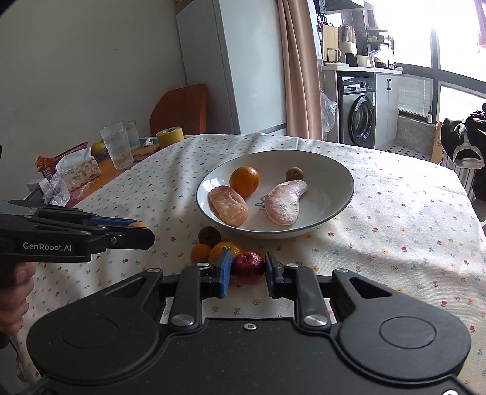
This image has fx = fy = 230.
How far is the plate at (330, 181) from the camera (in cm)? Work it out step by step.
Physical span ≈ 19.5 cm
Edge pixels: (196, 194), (353, 194)
Apparent span = 353 − 196 = 157 px
Depth = focal length × physical span / apparent span = 230 × 19.5 / 157 = 28.6 cm
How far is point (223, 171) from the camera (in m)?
0.349
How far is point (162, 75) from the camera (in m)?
1.220
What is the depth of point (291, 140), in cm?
52.5
